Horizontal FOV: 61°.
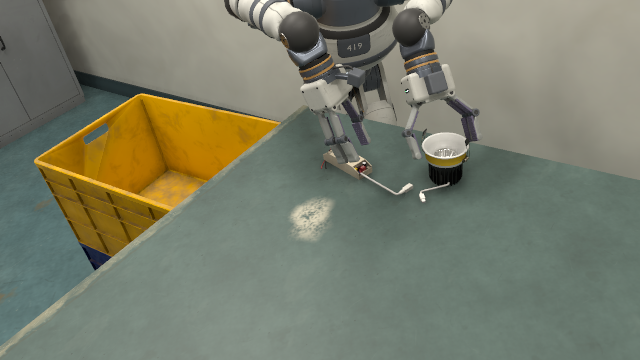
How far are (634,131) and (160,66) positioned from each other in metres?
2.394

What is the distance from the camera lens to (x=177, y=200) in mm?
1721

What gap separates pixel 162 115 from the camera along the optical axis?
1700 mm

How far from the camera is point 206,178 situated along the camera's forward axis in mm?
1774

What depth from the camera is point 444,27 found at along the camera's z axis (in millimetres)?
1923

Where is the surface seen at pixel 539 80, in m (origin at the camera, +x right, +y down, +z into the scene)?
(0.742, -0.336, 1.830)

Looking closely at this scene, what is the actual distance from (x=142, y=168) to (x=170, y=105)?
26.3cm

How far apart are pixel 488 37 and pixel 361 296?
1.305m

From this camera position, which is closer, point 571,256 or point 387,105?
point 571,256

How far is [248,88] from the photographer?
2.743m

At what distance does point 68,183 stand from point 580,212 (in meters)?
1.222

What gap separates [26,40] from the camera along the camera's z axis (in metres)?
3.109

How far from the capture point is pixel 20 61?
10.208 feet

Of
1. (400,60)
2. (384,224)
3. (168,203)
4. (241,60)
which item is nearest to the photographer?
(384,224)

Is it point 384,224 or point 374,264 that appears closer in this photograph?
point 374,264

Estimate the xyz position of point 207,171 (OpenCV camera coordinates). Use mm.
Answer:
(-363, -27, 1747)

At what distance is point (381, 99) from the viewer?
5.913 feet

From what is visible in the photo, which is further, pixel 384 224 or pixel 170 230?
pixel 170 230

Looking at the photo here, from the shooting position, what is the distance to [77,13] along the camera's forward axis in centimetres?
328.0

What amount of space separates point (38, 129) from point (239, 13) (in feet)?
8.915

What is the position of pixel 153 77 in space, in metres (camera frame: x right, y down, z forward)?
(-0.981, -0.604, 3.192)

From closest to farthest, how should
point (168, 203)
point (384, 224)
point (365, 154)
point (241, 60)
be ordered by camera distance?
point (384, 224) < point (365, 154) < point (168, 203) < point (241, 60)

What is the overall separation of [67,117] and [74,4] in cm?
68.0
